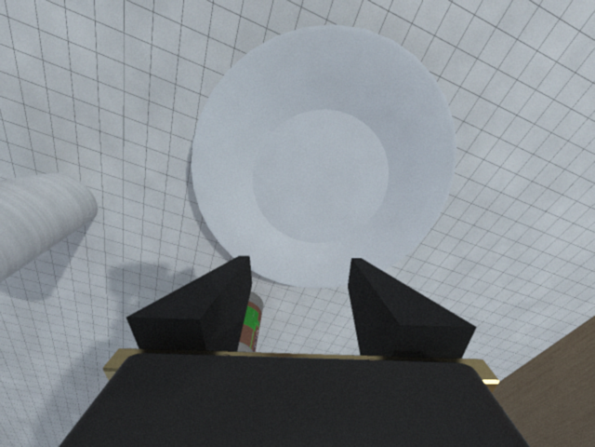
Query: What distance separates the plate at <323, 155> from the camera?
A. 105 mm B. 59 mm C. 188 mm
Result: C
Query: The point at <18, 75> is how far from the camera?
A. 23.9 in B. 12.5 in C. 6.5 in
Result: C
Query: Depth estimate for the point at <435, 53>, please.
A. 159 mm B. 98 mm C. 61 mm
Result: A
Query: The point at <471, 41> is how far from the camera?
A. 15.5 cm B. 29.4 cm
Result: A
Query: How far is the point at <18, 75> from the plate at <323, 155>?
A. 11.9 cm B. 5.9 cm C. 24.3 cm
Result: C
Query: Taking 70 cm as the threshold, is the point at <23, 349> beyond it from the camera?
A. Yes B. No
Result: B
